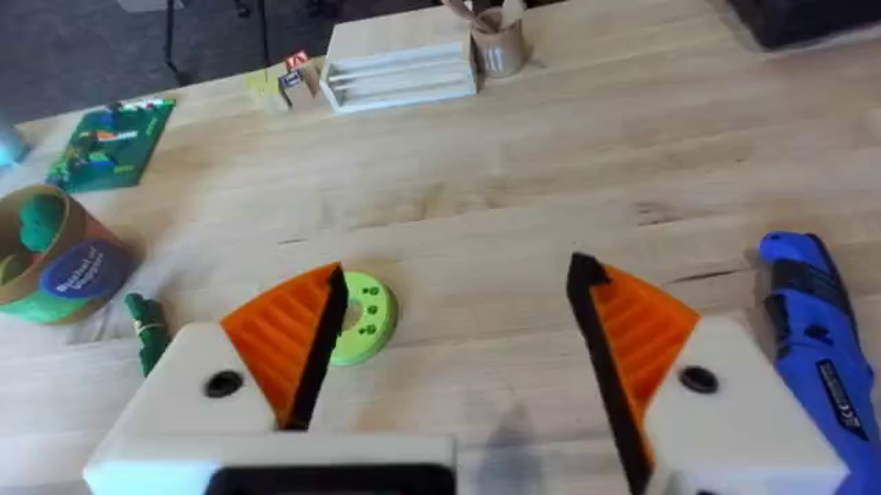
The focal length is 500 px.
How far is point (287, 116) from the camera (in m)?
0.680
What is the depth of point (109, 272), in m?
0.562
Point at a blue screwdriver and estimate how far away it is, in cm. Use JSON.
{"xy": [823, 369], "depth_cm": 34.7}
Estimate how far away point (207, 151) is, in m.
0.678
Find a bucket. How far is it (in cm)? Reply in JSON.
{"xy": [57, 290], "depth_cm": 51.4}
